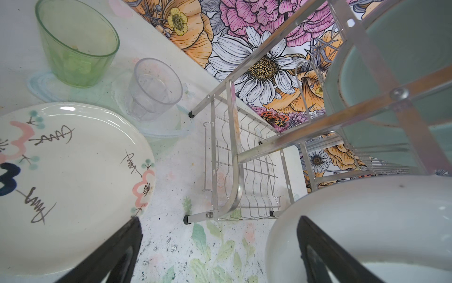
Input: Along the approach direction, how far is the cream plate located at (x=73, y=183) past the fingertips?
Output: 10.7 centimeters.
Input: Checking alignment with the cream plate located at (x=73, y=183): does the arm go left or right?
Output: Left.
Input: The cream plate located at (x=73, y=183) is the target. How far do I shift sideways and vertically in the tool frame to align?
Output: 19.7 centimeters left, 6.3 centimeters down.
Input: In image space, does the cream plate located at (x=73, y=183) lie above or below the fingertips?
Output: Above.
